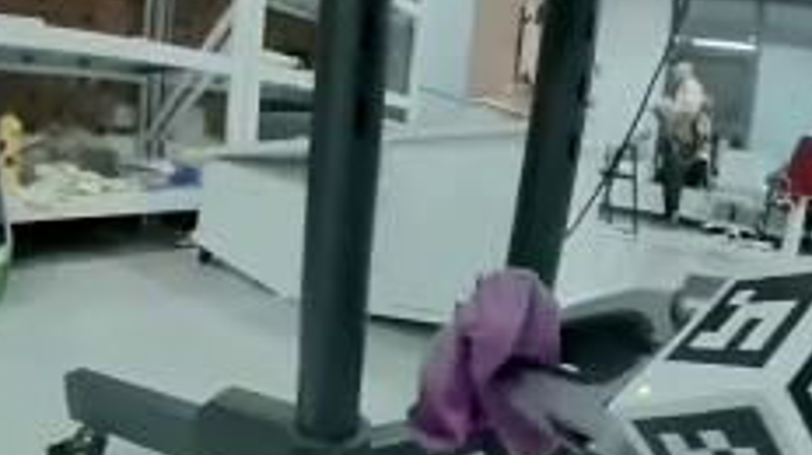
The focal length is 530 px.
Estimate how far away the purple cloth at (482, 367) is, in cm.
29.6
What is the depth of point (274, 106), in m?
2.312
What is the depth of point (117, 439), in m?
0.581
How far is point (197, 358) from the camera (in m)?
0.852
